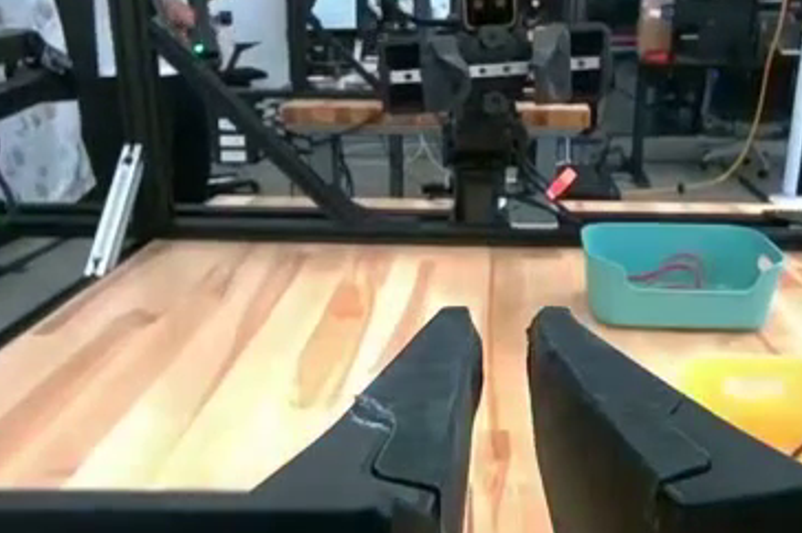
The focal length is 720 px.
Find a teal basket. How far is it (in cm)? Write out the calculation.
Location: (635, 311)
Opposite edges: (588, 273), (779, 280)
Span in the image = √((779 − 588)² + (280 − 273)²) = 191 px
Physical span ≈ 14.3 cm
Distance = focal length × physical span ÷ span in the image = 720 × 14.3 ÷ 191 = 53.9 cm
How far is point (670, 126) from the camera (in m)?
4.205
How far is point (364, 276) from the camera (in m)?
0.689
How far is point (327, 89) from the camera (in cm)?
194.9
